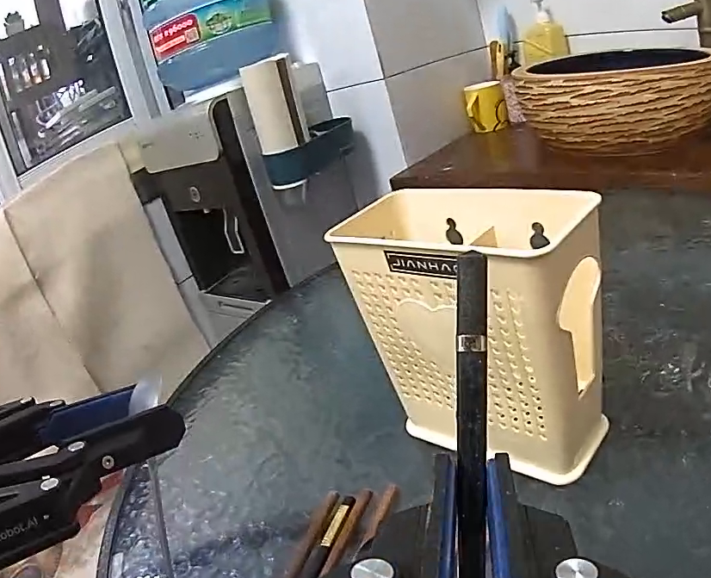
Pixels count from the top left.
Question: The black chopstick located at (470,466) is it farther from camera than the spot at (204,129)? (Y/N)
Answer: N

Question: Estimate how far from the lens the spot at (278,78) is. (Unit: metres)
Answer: Close to 0.853 metres.

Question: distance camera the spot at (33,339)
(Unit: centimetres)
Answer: 97.2 centimetres, roughly.

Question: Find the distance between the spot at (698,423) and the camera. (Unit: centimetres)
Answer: The spot at (698,423) sits about 27.4 centimetres away.

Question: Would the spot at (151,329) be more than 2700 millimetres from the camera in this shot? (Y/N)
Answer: N

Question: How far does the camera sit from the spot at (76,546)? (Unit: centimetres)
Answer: Looks like 51.3 centimetres.

